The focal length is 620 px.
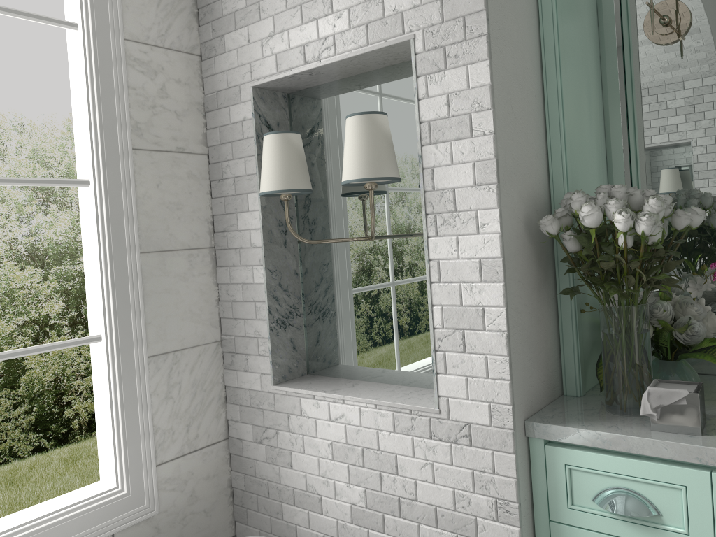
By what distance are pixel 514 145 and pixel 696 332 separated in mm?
752

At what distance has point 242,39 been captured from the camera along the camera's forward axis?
226 cm

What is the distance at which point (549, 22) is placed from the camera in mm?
1917

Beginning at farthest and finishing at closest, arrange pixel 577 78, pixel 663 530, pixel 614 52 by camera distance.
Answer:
pixel 614 52 → pixel 577 78 → pixel 663 530

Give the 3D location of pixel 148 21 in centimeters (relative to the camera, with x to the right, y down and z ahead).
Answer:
(-76, -80, 223)

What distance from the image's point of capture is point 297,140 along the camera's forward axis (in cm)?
207

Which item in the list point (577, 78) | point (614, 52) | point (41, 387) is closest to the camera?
point (577, 78)

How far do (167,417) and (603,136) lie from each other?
1861 mm

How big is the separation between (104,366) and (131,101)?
3.00 ft

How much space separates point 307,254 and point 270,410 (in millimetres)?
593

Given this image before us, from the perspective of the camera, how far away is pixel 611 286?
165 centimetres

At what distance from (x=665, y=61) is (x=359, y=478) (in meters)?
1.74

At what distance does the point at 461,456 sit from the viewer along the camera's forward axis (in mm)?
1782

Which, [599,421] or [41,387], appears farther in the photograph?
[41,387]

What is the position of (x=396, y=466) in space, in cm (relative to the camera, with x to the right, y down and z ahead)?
(12, 70, 193)

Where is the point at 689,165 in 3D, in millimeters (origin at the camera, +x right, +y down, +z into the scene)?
(1116, -260, 2089)

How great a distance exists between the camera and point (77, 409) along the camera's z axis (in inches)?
281

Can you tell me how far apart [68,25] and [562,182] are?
1.67m

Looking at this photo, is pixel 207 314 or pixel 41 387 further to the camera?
pixel 41 387

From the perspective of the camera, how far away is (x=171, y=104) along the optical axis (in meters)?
2.30

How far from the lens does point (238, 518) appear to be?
2.42 m

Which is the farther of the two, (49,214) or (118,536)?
(49,214)

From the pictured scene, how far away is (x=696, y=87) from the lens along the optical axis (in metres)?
2.06
